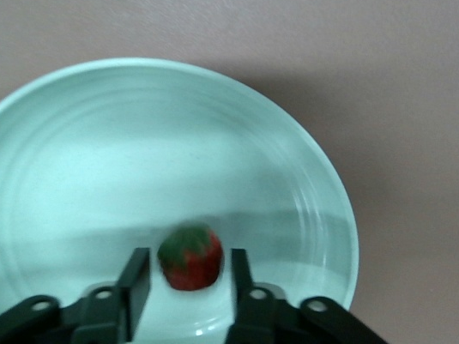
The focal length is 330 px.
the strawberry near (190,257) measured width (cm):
3.1
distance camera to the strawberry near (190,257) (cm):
15.6
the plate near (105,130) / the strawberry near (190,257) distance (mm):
73
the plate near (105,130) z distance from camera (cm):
15.9
